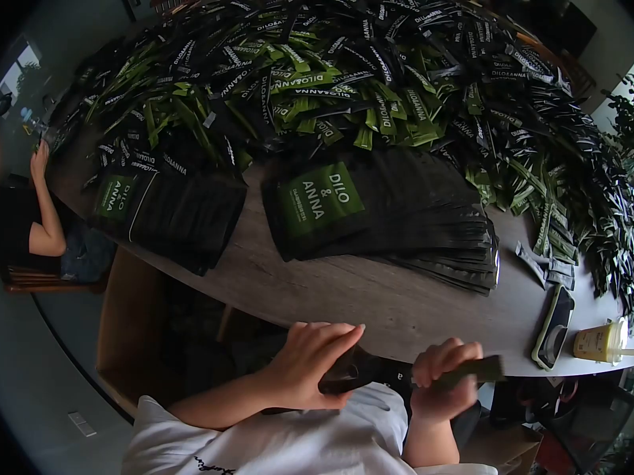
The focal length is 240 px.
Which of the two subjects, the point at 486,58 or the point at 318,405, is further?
the point at 486,58

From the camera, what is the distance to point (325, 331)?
0.228m

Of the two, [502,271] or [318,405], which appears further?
[502,271]

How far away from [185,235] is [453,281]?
1.183ft

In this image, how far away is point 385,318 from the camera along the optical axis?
281mm

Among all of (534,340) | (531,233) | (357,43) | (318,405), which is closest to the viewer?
(318,405)

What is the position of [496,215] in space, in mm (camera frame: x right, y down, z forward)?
(294, -36, 319)

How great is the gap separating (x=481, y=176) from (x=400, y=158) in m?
0.139

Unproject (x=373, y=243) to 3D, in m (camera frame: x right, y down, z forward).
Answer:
(0.067, 0.007, 0.284)

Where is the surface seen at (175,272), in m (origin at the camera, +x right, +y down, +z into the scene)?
(-0.199, 0.049, 0.298)

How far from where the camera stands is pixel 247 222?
0.322 metres

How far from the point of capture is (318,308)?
0.943 ft

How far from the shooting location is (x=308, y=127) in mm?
322

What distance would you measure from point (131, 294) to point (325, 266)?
1.021m

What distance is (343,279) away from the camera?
0.978 feet

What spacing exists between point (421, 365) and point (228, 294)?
0.242m

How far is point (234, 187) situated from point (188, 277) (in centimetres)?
14.1

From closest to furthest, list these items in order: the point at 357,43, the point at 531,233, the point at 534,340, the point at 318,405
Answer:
the point at 318,405, the point at 534,340, the point at 531,233, the point at 357,43

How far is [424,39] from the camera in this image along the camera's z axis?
321 mm

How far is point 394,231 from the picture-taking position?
11.02 inches

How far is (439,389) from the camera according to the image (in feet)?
0.576

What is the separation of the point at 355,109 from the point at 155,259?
0.368m
